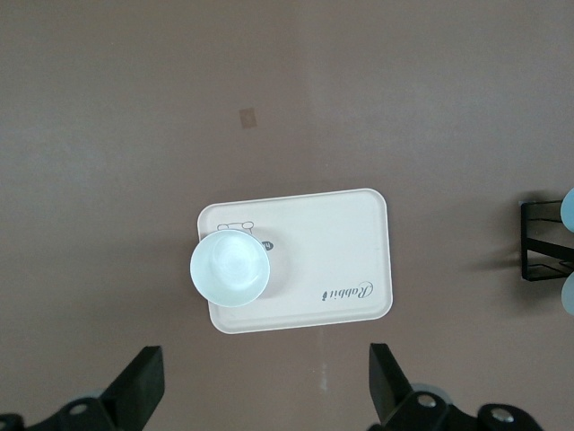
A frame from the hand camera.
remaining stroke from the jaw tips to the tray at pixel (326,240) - 0.41 m
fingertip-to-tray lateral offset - Right 0.07 m
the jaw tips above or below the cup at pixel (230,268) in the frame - Below
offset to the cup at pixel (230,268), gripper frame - Left 0.09 m, down 0.05 m, forward 0.39 m
